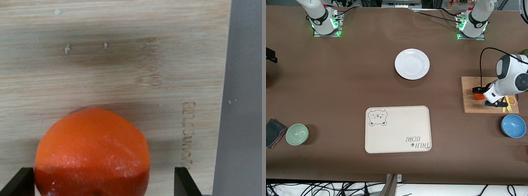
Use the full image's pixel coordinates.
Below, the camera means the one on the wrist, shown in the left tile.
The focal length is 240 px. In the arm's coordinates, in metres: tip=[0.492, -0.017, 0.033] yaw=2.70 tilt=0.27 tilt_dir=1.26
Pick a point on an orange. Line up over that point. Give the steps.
Orange: pixel (92, 165)
Spot straight below the gripper: (104, 172)
Error right in the picture ≈ -0.005 m
Error up in the picture ≈ 0.027 m
Picture right, in the arm's axes = (cos(yaw), sin(yaw)) = (cos(2.70), sin(2.70)) = (-0.904, 0.427)
Picture up, in the arm's axes = (-sin(yaw), cos(yaw)) = (-0.427, -0.904)
Move = error right × picture right + error up × picture up = -0.005 × (-0.904, 0.427) + 0.027 × (-0.427, -0.904) = (-0.007, -0.027) m
New position = tip + move = (0.492, -0.017) + (-0.007, -0.027) = (0.485, -0.044) m
Length of the move = √((-0.007)² + (-0.027)²) = 0.028 m
Lined up to begin with (within 0.02 m)? 0.028 ≥ 0.02, so no
